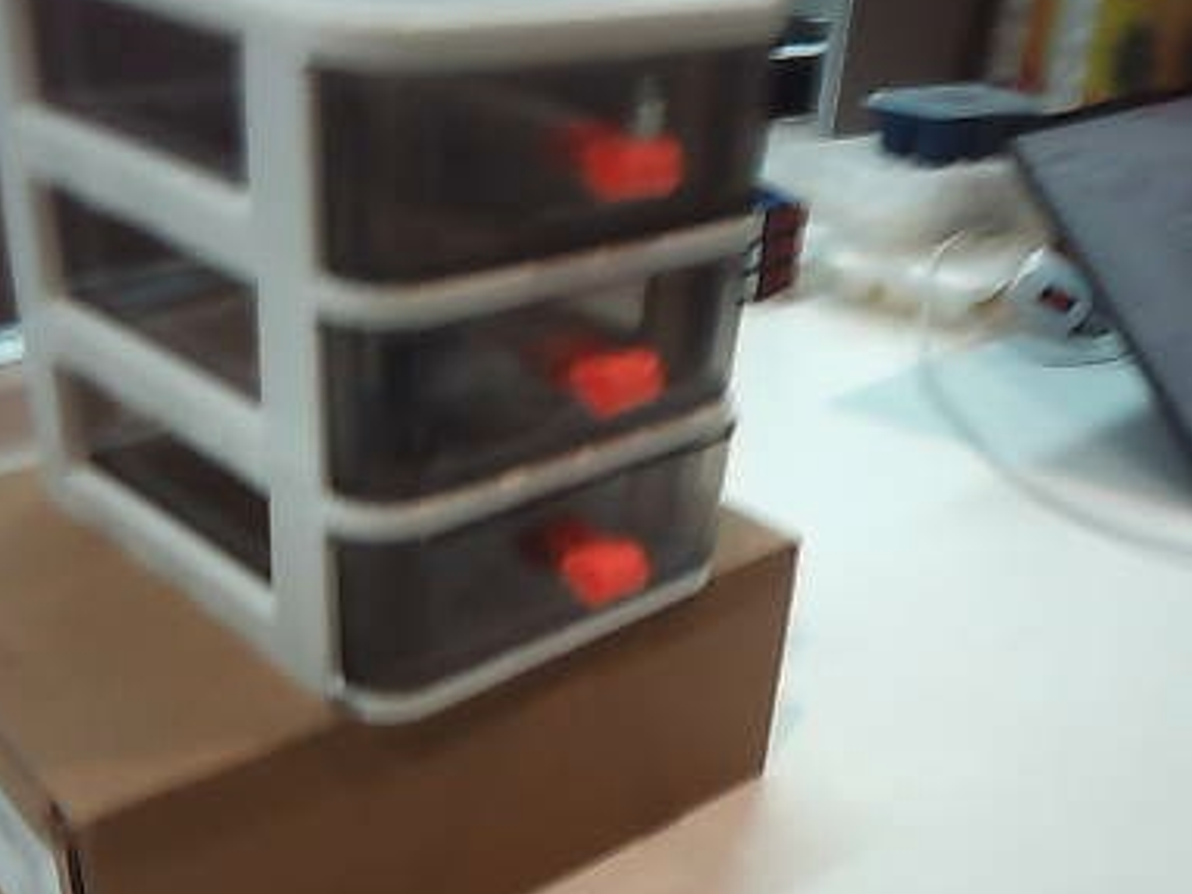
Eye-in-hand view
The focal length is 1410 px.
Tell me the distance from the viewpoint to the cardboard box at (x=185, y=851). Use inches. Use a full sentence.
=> In this image, the depth of the cardboard box at (x=185, y=851) is roughly 12.7 in.
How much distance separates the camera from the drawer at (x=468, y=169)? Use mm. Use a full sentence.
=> Along the camera's viewing axis, the drawer at (x=468, y=169) is 294 mm out.
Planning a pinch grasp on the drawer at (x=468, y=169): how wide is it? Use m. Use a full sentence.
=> The true width of the drawer at (x=468, y=169) is 0.039 m.
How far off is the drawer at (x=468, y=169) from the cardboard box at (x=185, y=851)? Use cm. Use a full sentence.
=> The vector from the cardboard box at (x=185, y=851) to the drawer at (x=468, y=169) has a length of 16.3 cm.
